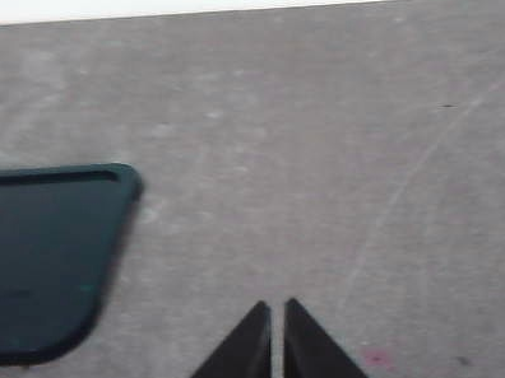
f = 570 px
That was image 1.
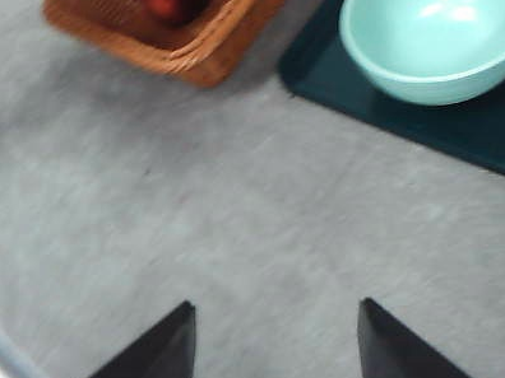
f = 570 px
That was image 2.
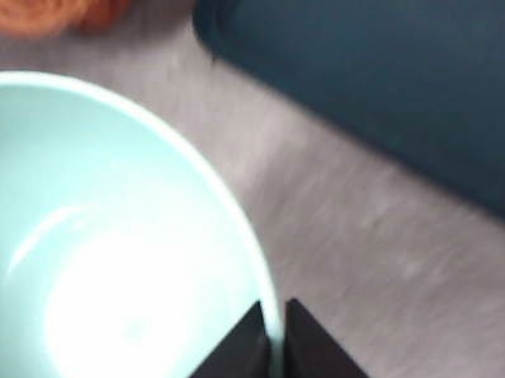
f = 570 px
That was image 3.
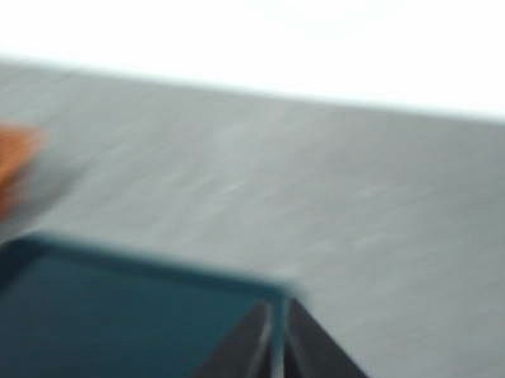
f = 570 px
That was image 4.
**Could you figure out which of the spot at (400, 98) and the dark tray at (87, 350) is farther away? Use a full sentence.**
Out of the spot at (400, 98) and the dark tray at (87, 350), the one further from the camera is the spot at (400, 98).

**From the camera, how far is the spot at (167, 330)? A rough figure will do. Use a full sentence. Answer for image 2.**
From the lens, the spot at (167, 330) is about 4 inches away.

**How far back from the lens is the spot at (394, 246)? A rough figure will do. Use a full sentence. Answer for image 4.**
The range from the camera to the spot at (394, 246) is 20 inches.

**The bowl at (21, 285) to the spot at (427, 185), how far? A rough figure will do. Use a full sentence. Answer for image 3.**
The Euclidean distance from the bowl at (21, 285) to the spot at (427, 185) measures 7 inches.

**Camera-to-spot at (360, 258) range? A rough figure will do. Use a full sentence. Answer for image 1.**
The z-distance from the camera to the spot at (360, 258) is 12 inches.

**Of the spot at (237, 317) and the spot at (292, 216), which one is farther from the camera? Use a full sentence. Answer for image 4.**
When the spot at (292, 216) and the spot at (237, 317) are compared by camera distance, the farther is the spot at (292, 216).

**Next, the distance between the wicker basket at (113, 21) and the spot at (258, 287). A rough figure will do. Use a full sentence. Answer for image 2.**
In the real scene, the wicker basket at (113, 21) and the spot at (258, 287) are separated by 12 inches, point to point.

